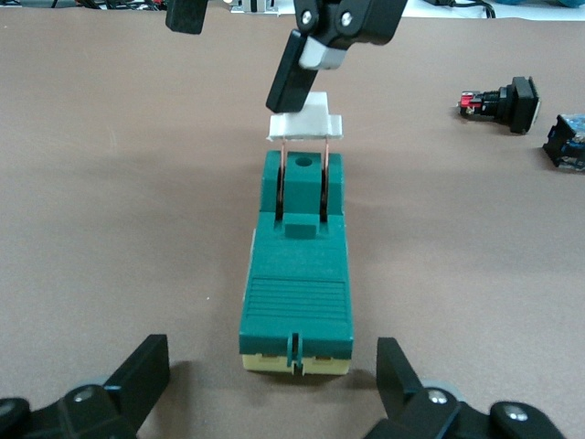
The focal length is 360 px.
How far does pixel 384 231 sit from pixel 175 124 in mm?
205

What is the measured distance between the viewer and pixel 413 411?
9.9 cm

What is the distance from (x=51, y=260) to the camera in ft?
0.631

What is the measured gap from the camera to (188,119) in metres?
0.316

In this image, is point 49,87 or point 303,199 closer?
point 303,199

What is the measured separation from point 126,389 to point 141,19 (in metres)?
0.615

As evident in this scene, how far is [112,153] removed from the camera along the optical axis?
27.2 centimetres

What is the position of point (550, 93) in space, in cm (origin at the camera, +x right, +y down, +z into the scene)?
(27.9, -14.2, 38.4)

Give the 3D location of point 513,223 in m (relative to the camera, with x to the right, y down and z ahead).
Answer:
(0.139, 0.000, 0.224)

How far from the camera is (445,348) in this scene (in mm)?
160

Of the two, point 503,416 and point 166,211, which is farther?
point 166,211

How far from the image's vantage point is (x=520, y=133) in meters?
0.314

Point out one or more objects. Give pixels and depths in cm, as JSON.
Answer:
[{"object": "black button", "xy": [501, 99], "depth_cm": 32.0}, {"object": "dark-green load switch", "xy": [298, 275], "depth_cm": 14.6}]

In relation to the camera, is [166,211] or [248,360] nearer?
[248,360]

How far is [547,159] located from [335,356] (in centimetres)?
26.3

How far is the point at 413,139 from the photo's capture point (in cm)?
30.1

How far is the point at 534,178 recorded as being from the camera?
26.3 centimetres

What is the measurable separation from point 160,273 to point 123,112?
0.668ft
